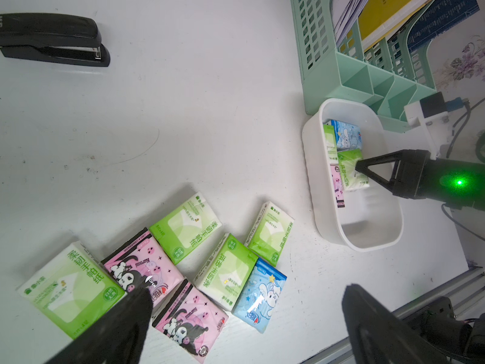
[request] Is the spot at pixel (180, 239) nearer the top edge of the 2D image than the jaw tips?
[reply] Yes.
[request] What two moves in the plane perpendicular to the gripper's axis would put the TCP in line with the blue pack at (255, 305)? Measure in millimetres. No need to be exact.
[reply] The move is 9mm to the right and 170mm down.
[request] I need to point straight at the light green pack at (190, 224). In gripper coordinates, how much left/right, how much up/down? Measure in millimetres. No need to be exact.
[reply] To line the gripper up with the light green pack at (190, 224) in its own frame, it should move 73mm to the left and 74mm down.
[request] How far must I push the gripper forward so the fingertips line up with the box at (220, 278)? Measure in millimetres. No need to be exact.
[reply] 114mm along the approach axis.
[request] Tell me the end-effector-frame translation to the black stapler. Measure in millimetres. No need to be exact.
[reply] Estimate: 217mm to the left, 118mm up and 214mm forward.
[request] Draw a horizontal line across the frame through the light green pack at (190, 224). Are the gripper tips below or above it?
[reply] In the frame, the gripper tips are below the light green pack at (190, 224).
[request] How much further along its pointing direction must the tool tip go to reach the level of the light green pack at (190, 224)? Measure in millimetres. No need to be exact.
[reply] The light green pack at (190, 224) is 142mm ahead.
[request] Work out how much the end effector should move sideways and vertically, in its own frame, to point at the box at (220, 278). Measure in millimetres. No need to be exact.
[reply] The alignment correction needed for the box at (220, 278) in the tool frame is 35mm to the left and 131mm down.
